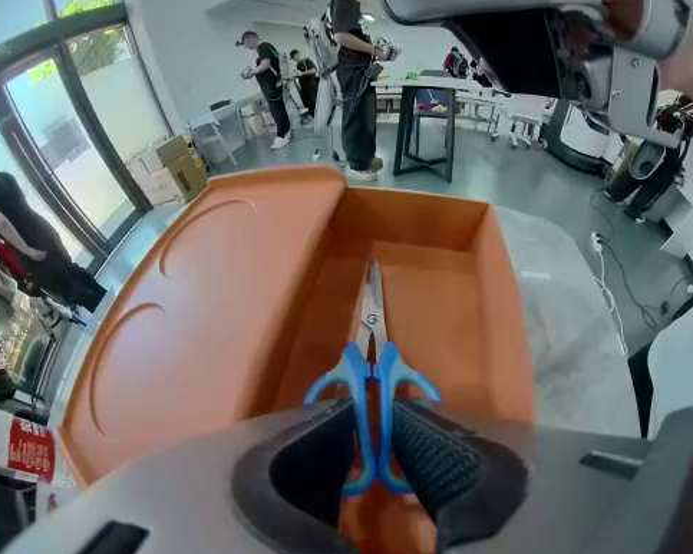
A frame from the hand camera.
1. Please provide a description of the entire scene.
A gripper with black fingers holds a pair of scissors with blue handles over an open orange container resting on a light-coloured surface. Behind it is a bright room with a grey floor, tables, chairs and cardboard boxes, where several people in dark clothing are standing. Large glass doors or windows are visible on the left.
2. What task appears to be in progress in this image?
Handling scissors at an orange container.
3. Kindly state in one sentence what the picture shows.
The picture shows a gripper holding blue-handled scissors over an orange container in a bright room with several people in the background.
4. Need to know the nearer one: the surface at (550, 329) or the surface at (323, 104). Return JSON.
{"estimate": "surface at (550, 329)"}
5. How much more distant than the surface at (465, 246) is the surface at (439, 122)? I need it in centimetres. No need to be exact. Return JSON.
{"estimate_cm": 243}
